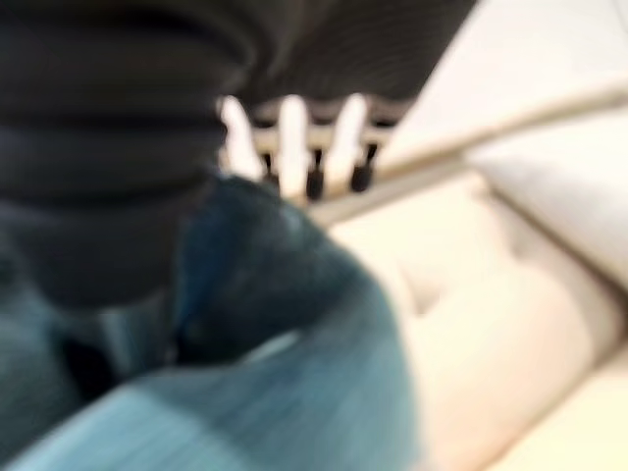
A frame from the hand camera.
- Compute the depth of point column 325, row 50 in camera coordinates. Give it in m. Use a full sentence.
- In camera coordinates, point column 325, row 50 has a depth of 0.076 m.
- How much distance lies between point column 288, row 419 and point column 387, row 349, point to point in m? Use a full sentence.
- Point column 387, row 349 lies at a distance from point column 288, row 419 of about 0.034 m.
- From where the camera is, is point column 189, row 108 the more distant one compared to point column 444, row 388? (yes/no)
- no
